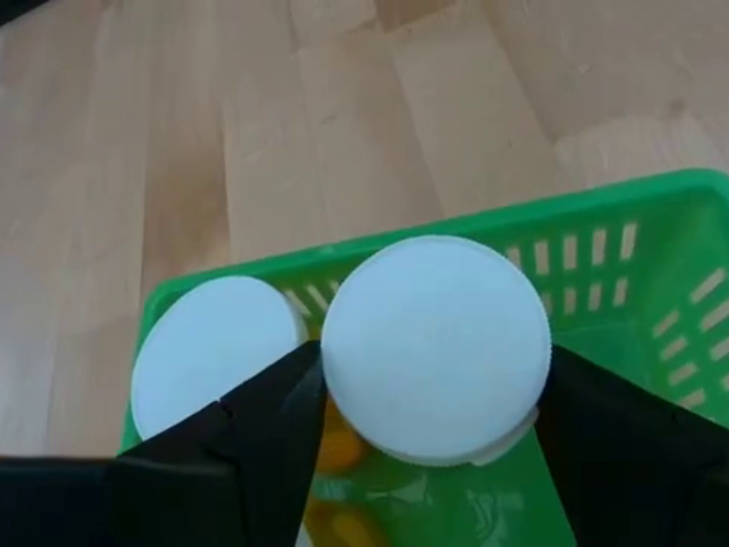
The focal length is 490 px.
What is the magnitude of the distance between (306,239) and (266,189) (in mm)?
37

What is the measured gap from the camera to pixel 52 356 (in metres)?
0.23

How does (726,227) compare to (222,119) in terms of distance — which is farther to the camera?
(222,119)

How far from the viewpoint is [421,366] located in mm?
95

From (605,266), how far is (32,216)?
0.958ft

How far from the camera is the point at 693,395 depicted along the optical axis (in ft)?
0.40

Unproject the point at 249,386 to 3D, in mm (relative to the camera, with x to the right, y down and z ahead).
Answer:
(-19, 19, 80)

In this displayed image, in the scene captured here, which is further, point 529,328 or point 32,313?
point 32,313

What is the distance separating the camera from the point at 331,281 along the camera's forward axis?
13.9 cm

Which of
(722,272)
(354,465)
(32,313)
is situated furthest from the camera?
(32,313)

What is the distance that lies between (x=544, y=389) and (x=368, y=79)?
0.19 m

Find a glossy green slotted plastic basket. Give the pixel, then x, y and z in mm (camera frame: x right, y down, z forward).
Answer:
(667, 289), at (80, 4, 128)

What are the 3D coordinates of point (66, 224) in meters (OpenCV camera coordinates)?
(-0.160, -0.026, 0.264)

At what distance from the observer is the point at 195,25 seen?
12.01 inches

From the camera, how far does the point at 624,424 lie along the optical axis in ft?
0.22

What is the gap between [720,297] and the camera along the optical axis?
10.7 cm

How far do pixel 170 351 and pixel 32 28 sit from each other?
15.49 inches

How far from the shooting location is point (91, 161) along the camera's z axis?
28.0 cm
